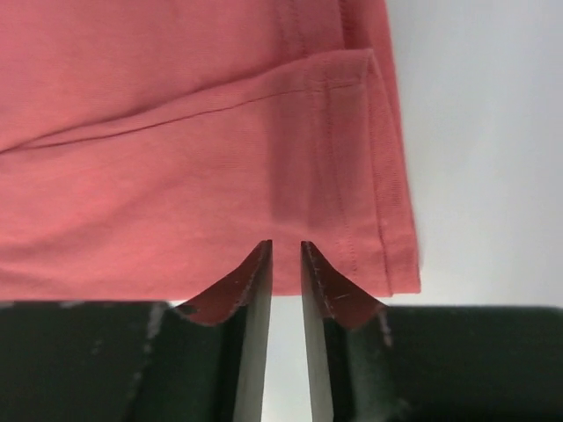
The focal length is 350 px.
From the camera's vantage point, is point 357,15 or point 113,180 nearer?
point 357,15

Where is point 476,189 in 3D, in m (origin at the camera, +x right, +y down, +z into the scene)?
(0.091, -0.011, 0.143)

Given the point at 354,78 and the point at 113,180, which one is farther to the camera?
the point at 113,180

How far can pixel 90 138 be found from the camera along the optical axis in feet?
0.508

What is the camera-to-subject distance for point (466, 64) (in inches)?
4.67

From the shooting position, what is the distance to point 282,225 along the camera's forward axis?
16.1 cm

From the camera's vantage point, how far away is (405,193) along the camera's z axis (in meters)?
0.141

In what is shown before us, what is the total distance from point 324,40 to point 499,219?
114mm

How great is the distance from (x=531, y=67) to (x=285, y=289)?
15.2 cm

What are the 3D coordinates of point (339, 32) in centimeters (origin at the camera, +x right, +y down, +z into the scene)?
(2.3, -6.5, 11.5)

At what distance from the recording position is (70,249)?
0.203 metres

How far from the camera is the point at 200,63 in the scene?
5.12 inches

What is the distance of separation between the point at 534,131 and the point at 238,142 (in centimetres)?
12.3

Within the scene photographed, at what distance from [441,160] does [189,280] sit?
152 millimetres

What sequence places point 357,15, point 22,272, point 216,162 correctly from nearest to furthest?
point 357,15, point 216,162, point 22,272

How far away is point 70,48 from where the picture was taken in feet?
0.446

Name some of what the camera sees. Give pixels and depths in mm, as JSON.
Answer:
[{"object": "cloth", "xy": [286, 246], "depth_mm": 169}]

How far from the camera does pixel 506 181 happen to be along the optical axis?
0.455 ft
